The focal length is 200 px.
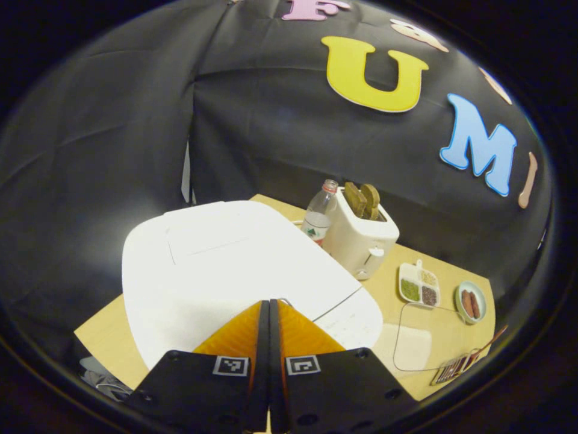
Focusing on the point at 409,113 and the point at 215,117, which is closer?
the point at 409,113

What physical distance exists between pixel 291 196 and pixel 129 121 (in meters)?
0.685

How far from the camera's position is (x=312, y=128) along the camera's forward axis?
1.824 feet

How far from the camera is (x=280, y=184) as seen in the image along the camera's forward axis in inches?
27.84

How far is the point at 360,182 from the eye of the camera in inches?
23.68

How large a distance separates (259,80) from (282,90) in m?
0.102

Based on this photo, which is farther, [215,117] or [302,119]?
[215,117]

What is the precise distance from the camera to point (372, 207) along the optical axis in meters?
0.452

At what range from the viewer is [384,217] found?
45.7 cm

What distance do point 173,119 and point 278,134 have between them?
1.365 feet

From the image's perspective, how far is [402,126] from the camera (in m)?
0.456

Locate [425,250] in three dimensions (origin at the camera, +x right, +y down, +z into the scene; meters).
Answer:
(0.560, 0.147, 0.624)

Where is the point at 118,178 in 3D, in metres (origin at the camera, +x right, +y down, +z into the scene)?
(-0.587, -0.159, 0.463)

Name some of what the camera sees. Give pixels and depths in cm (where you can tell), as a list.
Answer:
- red cap (330, 187): 42.8 cm
- light wooden table (103, 340)

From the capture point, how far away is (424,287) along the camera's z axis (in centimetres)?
44.9

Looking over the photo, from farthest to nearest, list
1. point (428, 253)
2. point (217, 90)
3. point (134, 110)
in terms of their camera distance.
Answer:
point (428, 253), point (217, 90), point (134, 110)

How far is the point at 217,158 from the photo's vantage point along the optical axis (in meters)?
0.730

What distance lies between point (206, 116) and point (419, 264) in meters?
1.022
